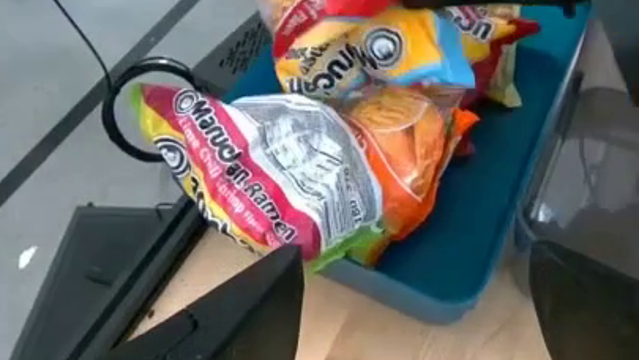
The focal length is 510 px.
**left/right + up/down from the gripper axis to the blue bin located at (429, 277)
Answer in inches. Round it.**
right by 1 in, down by 4 in

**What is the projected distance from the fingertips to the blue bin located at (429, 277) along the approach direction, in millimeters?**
167 mm

